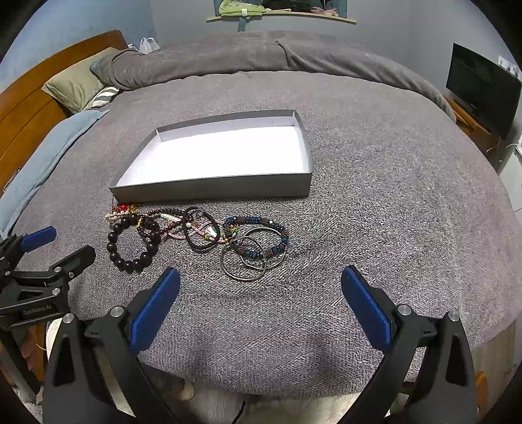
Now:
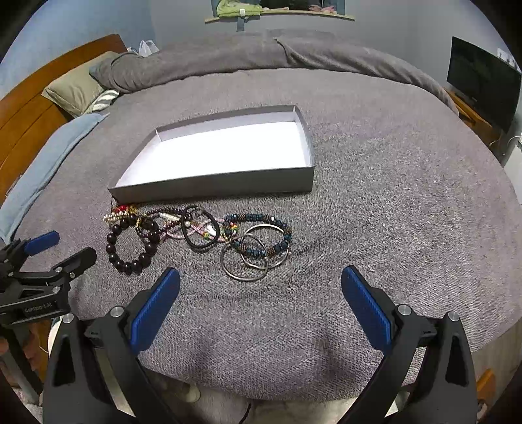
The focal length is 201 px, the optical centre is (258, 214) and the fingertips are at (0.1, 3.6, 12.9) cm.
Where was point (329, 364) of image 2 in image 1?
[323, 361]
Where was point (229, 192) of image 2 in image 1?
[229, 195]
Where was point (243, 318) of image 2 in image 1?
[241, 316]
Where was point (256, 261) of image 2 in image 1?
[254, 262]
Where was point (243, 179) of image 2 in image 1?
[243, 183]
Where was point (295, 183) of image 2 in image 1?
[293, 188]
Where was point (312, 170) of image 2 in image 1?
[310, 176]
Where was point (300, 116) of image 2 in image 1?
[299, 121]
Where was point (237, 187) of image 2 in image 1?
[237, 190]
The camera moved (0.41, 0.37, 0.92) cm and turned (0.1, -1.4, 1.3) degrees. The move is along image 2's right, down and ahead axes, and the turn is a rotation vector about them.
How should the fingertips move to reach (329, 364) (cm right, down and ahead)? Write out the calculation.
In image 1: (323, 361)
Lens distortion: too large to triangulate
Depth ≈ 13.4 cm
Right of the camera ≈ 6.3 cm
Down from the camera ≈ 13.4 cm
From the fingertips = (right, down, depth) − fingertips = (6.3, 13.4, 13.4) − (0.1, 3.6, 12.9) = (6.2, 9.8, 0.5) cm
Between the fingers? no
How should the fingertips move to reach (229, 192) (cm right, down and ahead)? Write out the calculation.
In image 1: (229, 195)
Lens distortion: small
With the camera's turn undone = (229, 195) rotated by (-0.1, 1.4, -1.3) degrees = (234, 196)
Shift in x = 234 − 229 = 5 px, too small to triangulate
Depth ≈ 23.7 cm
Right of the camera = (x − centre x) × depth ÷ focal length = (229 − 258) × 23.7 ÷ 201 = -3.4 cm
Down from the camera = (y − centre y) × depth ÷ focal length = (192 − 214) × 23.7 ÷ 201 = -2.6 cm
From the fingertips = (right, down, depth) − fingertips = (-3.4, -2.6, 23.7) − (0.1, 3.6, 12.9) = (-3.5, -6.2, 10.8) cm
Between the fingers? no
